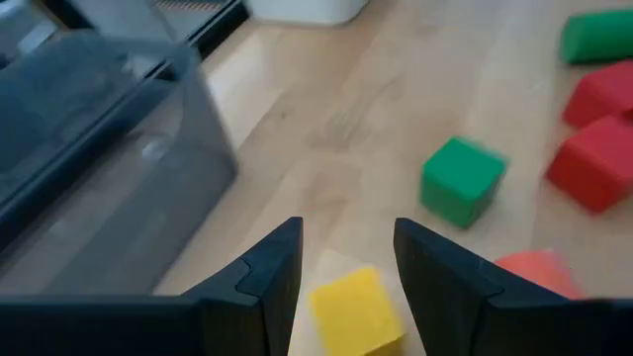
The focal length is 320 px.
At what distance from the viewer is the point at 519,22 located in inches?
10.21

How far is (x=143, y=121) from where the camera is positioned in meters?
0.275

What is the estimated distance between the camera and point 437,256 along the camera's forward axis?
2.99 inches

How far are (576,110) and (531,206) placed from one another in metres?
0.067

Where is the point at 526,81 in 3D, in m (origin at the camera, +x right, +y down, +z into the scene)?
(0.143, -0.069, 0.218)

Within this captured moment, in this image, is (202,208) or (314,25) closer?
(202,208)

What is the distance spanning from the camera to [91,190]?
0.785 ft

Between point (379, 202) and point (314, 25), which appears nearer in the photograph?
point (379, 202)

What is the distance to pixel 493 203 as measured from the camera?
0.558 feet

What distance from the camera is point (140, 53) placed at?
0.193 metres

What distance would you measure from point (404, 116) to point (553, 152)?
0.295ft

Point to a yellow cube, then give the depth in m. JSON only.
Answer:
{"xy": [356, 309], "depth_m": 0.122}

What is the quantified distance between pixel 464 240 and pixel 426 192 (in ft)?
0.100

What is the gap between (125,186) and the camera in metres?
0.236

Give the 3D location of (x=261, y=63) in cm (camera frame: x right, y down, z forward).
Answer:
(-5.4, -10.9, 29.8)

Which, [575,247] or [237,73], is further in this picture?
[237,73]

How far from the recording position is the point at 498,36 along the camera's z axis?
0.834ft

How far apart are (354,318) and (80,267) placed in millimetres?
117

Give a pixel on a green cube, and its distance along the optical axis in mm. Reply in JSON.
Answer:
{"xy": [462, 180], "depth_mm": 148}
